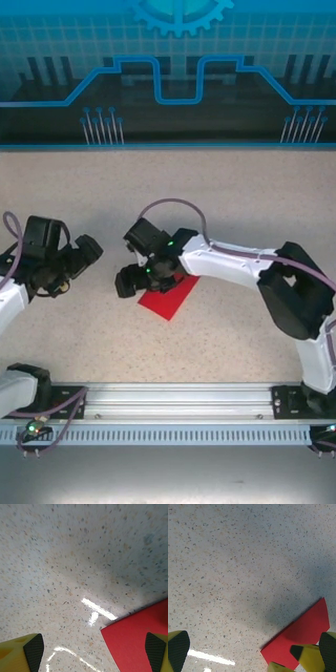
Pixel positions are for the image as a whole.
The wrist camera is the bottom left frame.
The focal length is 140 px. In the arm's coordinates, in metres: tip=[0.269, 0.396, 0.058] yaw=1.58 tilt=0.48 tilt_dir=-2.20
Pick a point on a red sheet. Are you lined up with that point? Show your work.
Red sheet: pixel (162, 626)
Going straight down, the gripper lands at: (112, 616)
Offset right in the image: about 0.044 m
Offset up in the image: about -0.001 m
Image right, in the arm's axes = (cos(yaw), sin(yaw)) = (cos(1.58), sin(1.58)) = (-0.009, 1.000)
Image up, in the arm's axes = (-sin(yaw), cos(yaw)) = (-1.000, -0.009)
Move = offset right * image right + offset up * image up = 0.044 * (-0.009, 1.000) + (-0.001) * (-1.000, -0.009) = (0.001, 0.044) m
Goal = tip + move = (0.269, 0.396) + (0.001, 0.044) = (0.270, 0.440) m
Distance to move = sqrt(0.001^2 + 0.044^2) = 0.044 m
Lined up (within 0.02 m)? 0.044 >= 0.02, so no
